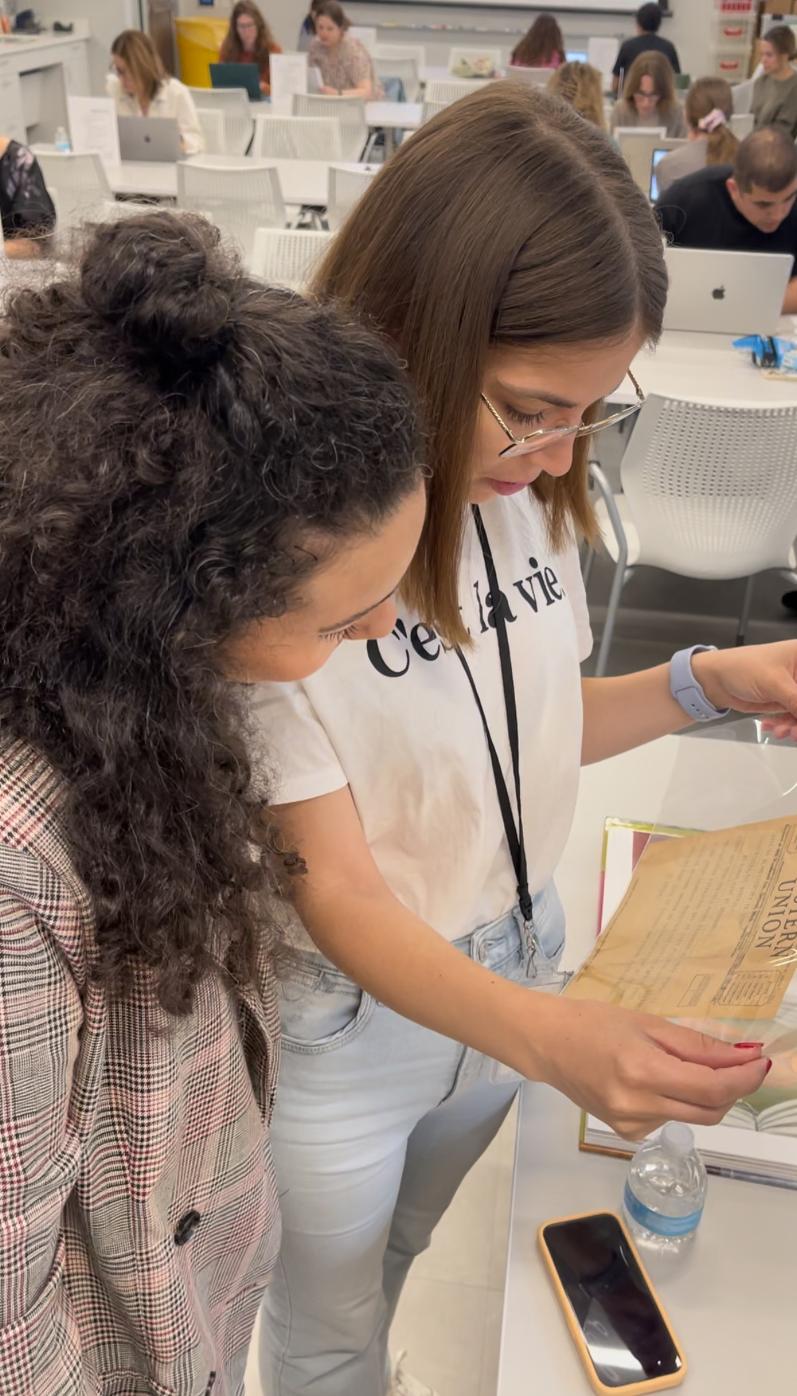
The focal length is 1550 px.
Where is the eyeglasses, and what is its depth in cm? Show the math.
Pixel: (562, 432)
Edge pixels: (498, 451), (643, 405)
Apparent size = sqrt((643 - 498)^2 + (451 - 405)^2) = 152 px
Real size: about 12.4 cm
Distance = focal length * real size / apparent size = 1550 * 12.4 / 152 = 126.4 cm
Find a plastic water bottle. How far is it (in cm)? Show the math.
Pixel: (666, 1191)
Edge pixels: (658, 1249), (675, 1124)
Apparent size = sqrt((675 - 658)^2 + (1249 - 1124)^2) = 126 px
Real size: about 11.0 cm
Distance = focal length * real size / apparent size = 1550 * 11.0 / 126 = 135.3 cm
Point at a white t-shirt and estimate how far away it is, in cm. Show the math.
Pixel: (442, 737)
Edge pixels: (388, 884), (539, 511)
Apparent size = sqrt((539 - 388)^2 + (884 - 511)^2) = 402 px
Real size: about 34.7 cm
Distance = focal length * real size / apparent size = 1550 * 34.7 / 402 = 133.8 cm
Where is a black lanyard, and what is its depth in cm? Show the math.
Pixel: (511, 726)
Edge pixels: (473, 504), (528, 927)
Apparent size = sqrt((528 - 473)^2 + (927 - 504)^2) = 427 px
Real size: about 38.0 cm
Distance = focal length * real size / apparent size = 1550 * 38.0 / 427 = 137.9 cm
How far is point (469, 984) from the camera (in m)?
1.248
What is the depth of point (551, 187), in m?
1.186
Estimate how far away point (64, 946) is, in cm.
97.3
